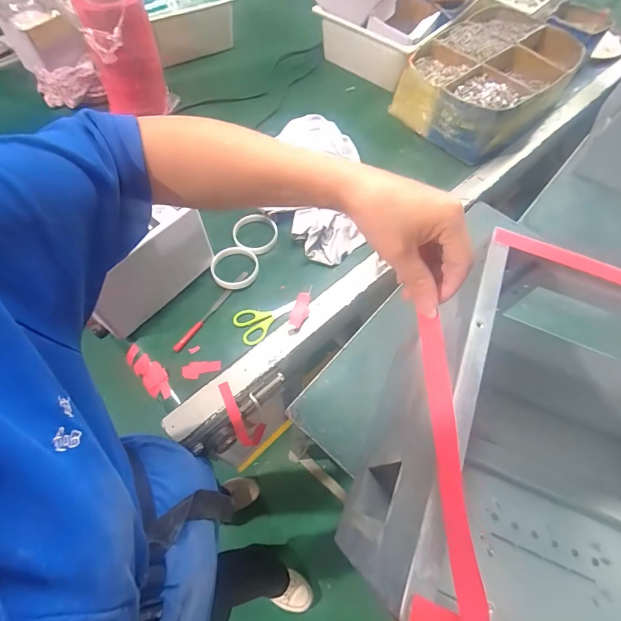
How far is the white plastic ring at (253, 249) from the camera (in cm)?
68.7
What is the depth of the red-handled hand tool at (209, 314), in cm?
60.9
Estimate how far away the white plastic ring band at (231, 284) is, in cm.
64.7
